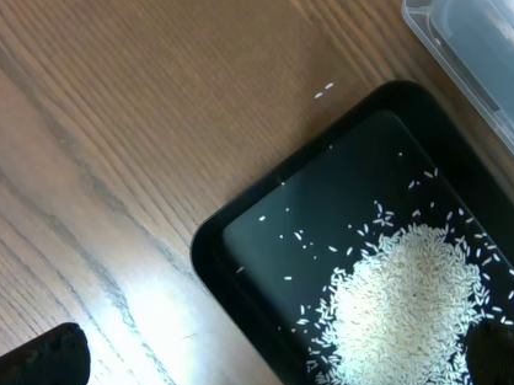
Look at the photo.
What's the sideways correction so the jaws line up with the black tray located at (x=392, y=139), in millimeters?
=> I'd say 86 mm right.
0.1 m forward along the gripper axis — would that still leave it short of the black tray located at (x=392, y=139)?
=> yes
